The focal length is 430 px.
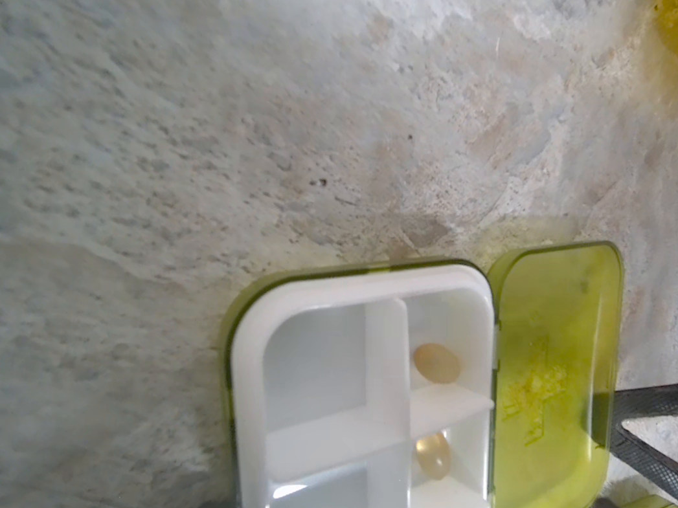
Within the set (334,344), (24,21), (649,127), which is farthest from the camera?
(649,127)

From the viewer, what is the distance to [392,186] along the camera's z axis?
0.102m

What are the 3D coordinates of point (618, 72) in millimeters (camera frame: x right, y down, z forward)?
(98, -60, 140)

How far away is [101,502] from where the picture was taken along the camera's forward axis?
84mm

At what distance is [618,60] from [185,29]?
0.455 ft

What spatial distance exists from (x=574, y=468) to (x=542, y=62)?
14.0 centimetres

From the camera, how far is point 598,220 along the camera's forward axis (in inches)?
5.73

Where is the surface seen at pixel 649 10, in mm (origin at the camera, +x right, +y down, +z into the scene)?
(114, -84, 146)

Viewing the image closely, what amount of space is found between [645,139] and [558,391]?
9.8 centimetres

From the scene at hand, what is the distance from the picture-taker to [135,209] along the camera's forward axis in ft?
0.267

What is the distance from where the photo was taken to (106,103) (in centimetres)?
7.8

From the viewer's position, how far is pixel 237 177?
8.8cm

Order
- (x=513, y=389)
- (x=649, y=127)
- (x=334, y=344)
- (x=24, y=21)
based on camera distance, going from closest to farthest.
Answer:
(x=24, y=21) → (x=334, y=344) → (x=513, y=389) → (x=649, y=127)

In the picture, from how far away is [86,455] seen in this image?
8.2cm

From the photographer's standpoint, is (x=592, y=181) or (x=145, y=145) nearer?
(x=145, y=145)

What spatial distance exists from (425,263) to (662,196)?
130mm

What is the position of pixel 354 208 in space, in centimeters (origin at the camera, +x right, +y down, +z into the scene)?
(0.4, -0.9, 9.9)

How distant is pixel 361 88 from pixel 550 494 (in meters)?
0.149

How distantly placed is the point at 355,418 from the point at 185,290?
0.047m

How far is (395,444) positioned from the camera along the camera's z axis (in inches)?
3.91

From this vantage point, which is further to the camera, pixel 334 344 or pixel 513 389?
pixel 513 389

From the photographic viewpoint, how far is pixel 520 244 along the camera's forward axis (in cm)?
12.6

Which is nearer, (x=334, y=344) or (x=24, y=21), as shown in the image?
(x=24, y=21)
